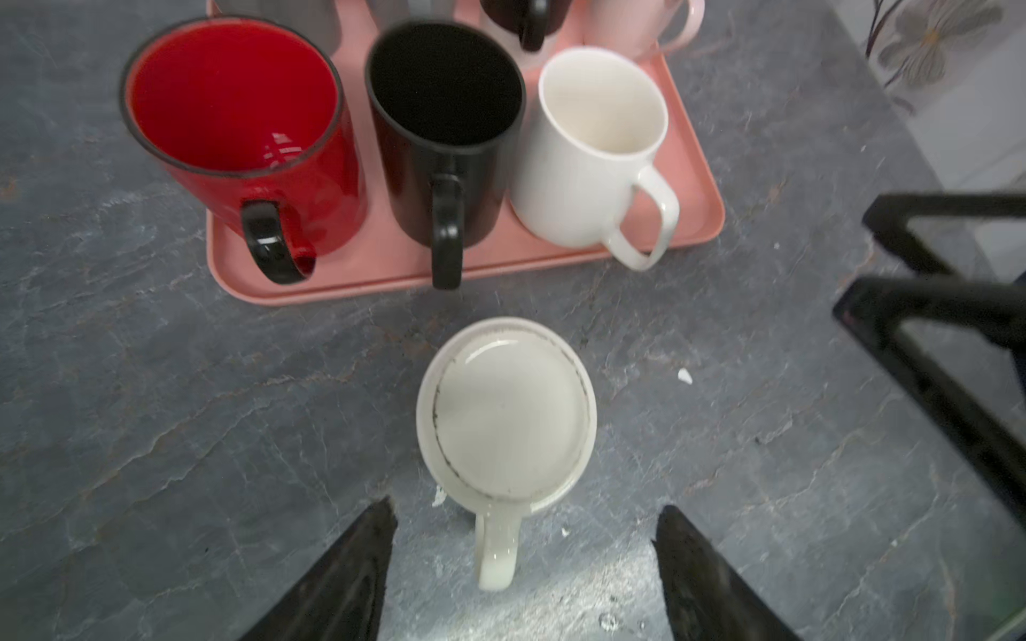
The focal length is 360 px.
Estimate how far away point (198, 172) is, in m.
0.15
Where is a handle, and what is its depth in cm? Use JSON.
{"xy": [497, 532], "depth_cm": 14.8}
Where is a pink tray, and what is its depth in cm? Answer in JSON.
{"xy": [379, 263], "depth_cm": 24.3}
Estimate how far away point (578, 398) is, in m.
0.17
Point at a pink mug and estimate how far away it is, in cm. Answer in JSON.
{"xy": [625, 28], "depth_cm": 30.3}
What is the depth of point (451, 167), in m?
0.18
